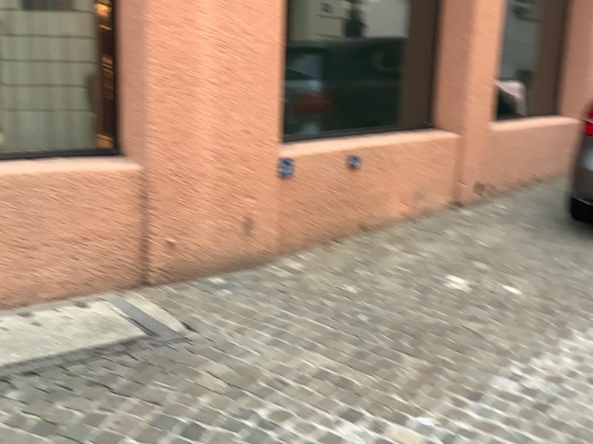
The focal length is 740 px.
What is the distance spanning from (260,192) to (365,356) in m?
1.30

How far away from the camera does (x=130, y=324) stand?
3.35 metres

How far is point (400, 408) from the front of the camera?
2.89 metres

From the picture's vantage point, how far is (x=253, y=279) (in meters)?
4.13

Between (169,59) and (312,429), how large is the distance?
201 centimetres

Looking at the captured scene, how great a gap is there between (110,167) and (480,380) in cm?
203

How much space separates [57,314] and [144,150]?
38.1 inches

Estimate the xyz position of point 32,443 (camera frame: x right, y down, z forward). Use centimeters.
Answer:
(-84, 70, 233)

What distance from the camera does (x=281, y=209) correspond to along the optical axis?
4.41m

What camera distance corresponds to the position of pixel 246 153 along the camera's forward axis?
4101mm

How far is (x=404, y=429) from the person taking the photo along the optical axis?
2.74 metres

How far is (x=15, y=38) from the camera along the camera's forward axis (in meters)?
3.71

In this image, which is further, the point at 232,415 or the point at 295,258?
the point at 295,258

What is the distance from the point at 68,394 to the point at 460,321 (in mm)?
2049

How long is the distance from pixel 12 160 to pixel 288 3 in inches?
78.9

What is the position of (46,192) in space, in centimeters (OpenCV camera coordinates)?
(-118, -14, 348)

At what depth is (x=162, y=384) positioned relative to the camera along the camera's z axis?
9.25 ft

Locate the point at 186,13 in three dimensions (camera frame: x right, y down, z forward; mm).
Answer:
(-548, -1043, 3688)

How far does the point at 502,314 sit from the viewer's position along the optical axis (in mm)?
4013
